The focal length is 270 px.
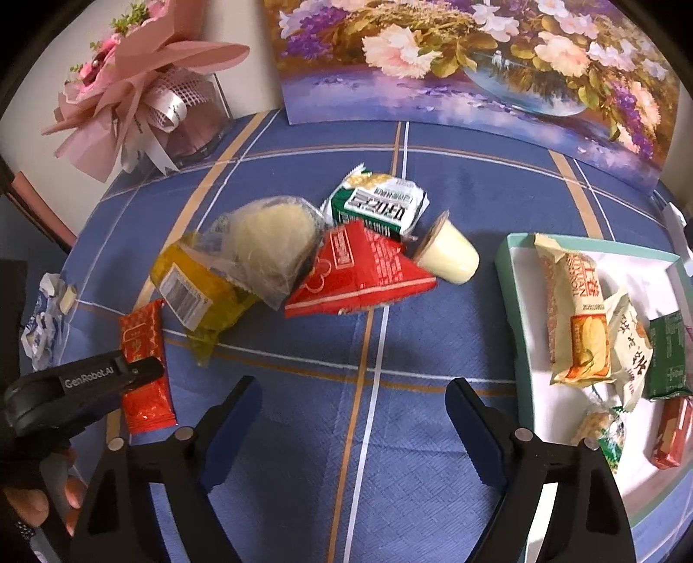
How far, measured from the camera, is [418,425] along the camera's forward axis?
0.14m

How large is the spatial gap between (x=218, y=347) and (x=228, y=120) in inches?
14.91

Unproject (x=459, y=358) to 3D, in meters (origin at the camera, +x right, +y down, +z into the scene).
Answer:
(0.067, 0.033, 0.153)

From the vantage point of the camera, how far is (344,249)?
5.39 inches

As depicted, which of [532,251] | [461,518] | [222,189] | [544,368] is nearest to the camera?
[461,518]

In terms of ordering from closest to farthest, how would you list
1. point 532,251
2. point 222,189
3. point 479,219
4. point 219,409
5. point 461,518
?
point 219,409 → point 461,518 → point 532,251 → point 479,219 → point 222,189

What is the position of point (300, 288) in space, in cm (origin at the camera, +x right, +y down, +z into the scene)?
(-2.5, -0.8, 13.2)

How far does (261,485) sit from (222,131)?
45.6 cm

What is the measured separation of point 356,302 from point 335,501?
0.387ft

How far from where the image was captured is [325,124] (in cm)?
28.7

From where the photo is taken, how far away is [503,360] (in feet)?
0.48

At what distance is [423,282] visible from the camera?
0.414 ft

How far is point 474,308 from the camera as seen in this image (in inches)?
6.48

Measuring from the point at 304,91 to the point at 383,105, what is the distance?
0.337 feet

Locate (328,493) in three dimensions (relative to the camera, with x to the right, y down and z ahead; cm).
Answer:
(-1.3, 11.2, 12.9)

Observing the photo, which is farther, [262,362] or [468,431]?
[262,362]

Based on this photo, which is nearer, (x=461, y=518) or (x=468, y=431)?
(x=468, y=431)

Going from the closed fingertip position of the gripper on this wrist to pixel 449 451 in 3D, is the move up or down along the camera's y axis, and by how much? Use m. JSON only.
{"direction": "down", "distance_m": 0.049}

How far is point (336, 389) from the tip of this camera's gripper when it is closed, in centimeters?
3.2

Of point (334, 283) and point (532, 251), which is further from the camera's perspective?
point (532, 251)

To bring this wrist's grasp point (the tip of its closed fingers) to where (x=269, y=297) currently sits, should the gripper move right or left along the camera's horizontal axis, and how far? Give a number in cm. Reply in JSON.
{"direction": "left", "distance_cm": 4.8}

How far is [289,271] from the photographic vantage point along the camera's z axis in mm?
154

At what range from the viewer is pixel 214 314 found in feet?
0.51

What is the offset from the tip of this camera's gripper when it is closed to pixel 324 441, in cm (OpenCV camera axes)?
(-1.7, 4.5, 1.4)

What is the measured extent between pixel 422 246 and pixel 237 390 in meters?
0.13

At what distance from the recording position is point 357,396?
0.15m

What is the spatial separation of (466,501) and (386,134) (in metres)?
0.35
